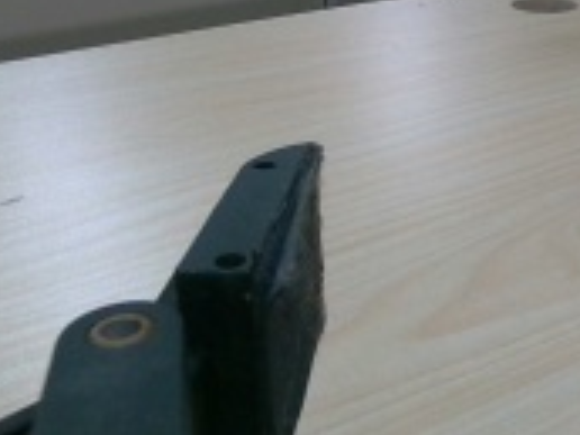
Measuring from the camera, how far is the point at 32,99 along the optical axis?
1.306 feet

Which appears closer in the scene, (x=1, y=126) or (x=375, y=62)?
(x=1, y=126)

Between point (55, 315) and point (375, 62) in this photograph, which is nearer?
point (55, 315)

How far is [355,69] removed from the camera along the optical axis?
0.404m

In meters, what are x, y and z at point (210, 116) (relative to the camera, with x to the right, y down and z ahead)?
(-0.037, -0.049, 0.361)

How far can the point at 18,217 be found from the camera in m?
0.289

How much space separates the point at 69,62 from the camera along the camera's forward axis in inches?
17.78

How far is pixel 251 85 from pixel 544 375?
0.825 feet

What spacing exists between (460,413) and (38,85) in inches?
12.59

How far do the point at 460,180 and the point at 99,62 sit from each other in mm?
254

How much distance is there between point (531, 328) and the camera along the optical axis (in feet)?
0.662

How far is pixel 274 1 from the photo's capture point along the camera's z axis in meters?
1.662

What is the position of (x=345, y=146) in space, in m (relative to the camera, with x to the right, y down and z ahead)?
(0.025, -0.031, 0.317)

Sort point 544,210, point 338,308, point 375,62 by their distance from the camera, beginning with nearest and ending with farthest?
point 338,308 < point 544,210 < point 375,62

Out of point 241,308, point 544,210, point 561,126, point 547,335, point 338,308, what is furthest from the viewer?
point 561,126

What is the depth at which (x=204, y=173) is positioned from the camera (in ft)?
1.003

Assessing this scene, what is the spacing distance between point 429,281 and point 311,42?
265 mm

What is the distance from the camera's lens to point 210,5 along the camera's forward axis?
1.612m

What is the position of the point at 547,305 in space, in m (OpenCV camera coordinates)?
(0.076, 0.026, 0.209)

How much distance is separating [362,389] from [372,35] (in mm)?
312

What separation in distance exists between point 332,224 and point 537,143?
0.343ft

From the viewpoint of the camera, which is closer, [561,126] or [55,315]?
[55,315]

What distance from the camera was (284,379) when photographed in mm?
82
